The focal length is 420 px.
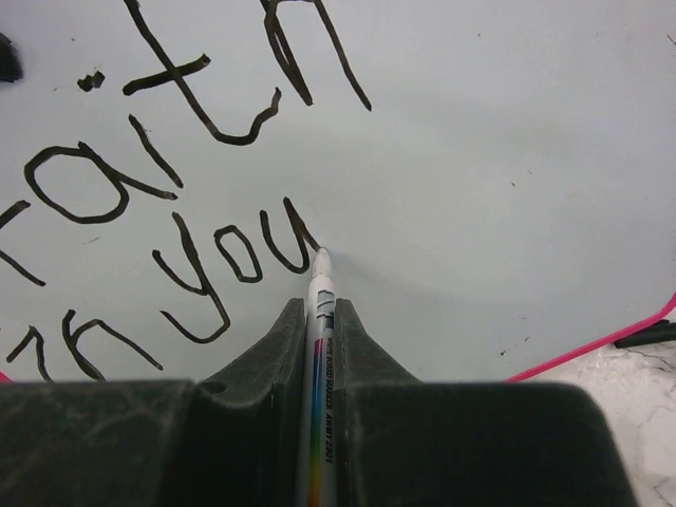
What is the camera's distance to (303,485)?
88 millimetres

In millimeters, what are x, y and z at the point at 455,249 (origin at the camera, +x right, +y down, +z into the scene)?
(56, -3, 202)

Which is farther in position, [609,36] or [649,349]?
[649,349]

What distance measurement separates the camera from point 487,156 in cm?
18.2

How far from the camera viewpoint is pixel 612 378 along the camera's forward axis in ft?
0.855

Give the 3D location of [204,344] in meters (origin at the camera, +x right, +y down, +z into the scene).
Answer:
(-0.069, 0.045, 0.208)

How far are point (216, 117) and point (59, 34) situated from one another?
0.056 metres

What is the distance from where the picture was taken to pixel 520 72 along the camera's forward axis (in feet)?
0.548

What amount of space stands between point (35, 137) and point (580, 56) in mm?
216

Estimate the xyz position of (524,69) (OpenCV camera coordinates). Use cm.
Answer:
(7.4, -7.6, 16.7)

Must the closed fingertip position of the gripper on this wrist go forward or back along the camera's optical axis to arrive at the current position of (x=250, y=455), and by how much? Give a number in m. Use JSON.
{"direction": "back", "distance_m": 0.093}

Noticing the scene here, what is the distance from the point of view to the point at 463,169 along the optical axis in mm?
183

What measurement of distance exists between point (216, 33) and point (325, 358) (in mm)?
118

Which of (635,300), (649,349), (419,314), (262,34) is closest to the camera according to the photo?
(262,34)

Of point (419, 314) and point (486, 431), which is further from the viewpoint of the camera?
point (419, 314)

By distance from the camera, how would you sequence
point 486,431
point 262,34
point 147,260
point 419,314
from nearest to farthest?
point 486,431, point 262,34, point 147,260, point 419,314

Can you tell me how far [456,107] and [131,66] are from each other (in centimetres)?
12.5

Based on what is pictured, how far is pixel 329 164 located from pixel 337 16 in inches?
2.14

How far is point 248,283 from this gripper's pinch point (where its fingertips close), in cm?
5.9

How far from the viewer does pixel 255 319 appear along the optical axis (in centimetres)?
20.5

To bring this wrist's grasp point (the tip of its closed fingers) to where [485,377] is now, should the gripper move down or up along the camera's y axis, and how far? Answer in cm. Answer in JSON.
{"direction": "down", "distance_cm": 5.3}

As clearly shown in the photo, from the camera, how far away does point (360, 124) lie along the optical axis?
0.550 ft

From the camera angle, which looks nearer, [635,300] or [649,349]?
[635,300]

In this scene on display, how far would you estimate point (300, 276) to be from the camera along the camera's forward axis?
197 mm

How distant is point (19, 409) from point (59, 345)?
0.652 ft

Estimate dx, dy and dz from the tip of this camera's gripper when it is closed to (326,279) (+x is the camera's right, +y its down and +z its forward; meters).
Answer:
(0.001, -0.010, 0.015)

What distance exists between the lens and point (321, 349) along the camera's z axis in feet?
0.402
